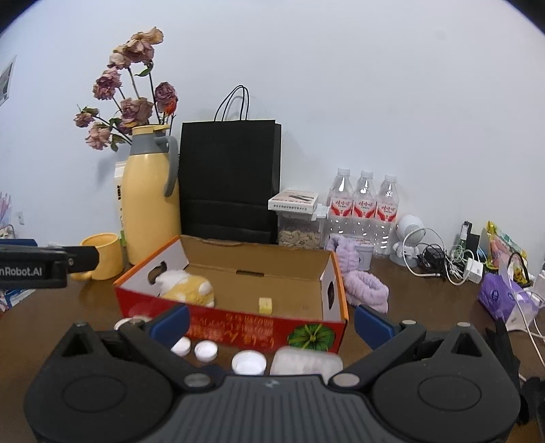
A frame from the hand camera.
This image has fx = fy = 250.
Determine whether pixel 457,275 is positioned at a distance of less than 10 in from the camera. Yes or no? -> no
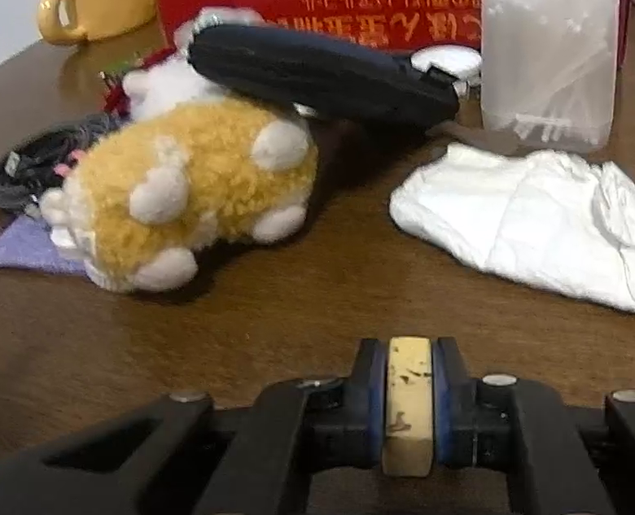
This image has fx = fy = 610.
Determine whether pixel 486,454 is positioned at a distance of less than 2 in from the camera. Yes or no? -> no
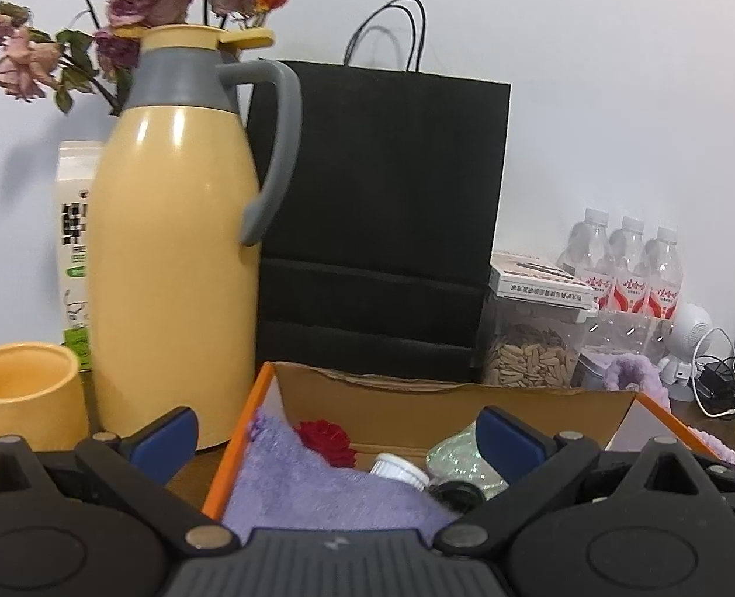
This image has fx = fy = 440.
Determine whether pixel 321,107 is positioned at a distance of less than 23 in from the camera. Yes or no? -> yes
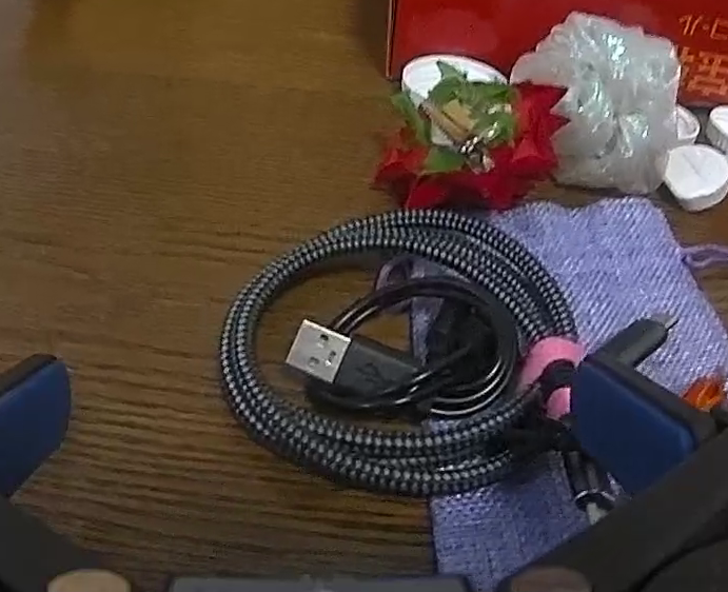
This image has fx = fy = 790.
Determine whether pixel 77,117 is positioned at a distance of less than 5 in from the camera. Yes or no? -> no
